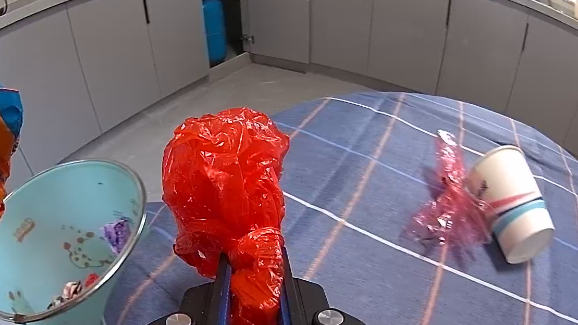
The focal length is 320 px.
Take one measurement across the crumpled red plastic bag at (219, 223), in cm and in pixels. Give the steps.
Actual size ≈ 4.1 cm
Opposite edges: (175, 221), (281, 226)
Apparent size = √((281 - 175)² + (226 - 221)²) = 106 px
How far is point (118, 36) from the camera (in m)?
1.28
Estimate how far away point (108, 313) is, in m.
0.21
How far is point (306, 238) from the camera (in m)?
0.24
